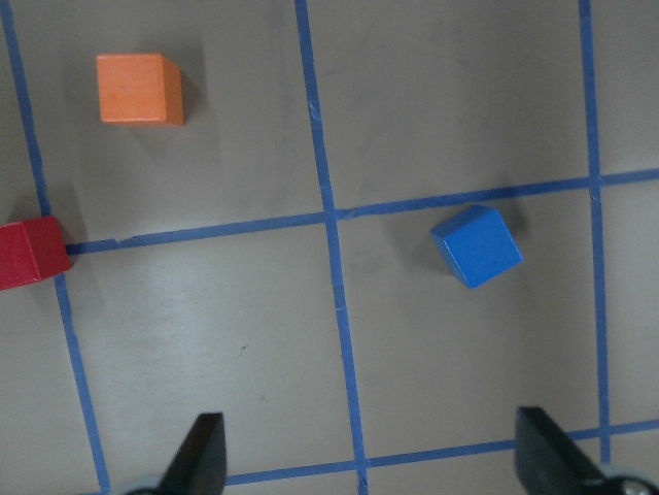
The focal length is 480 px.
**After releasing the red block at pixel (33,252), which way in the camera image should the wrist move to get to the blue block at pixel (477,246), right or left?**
Right

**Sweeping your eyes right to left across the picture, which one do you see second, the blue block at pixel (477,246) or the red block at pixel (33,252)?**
The red block

